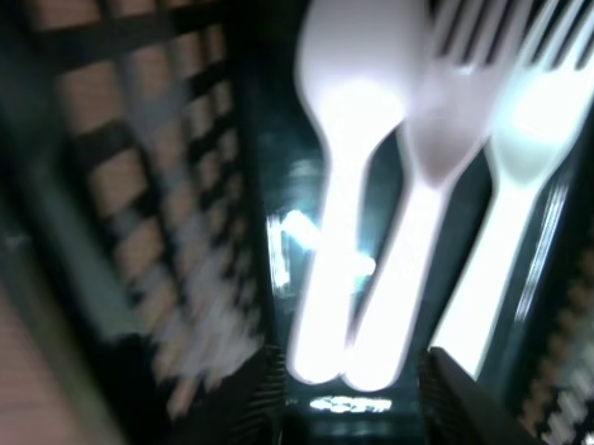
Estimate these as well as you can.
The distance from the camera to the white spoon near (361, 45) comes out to 10.4 cm.
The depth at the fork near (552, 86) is 11.1 cm.
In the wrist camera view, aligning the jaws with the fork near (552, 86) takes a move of 5.7 cm right and 5.7 cm up.
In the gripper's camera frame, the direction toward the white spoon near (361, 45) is up.
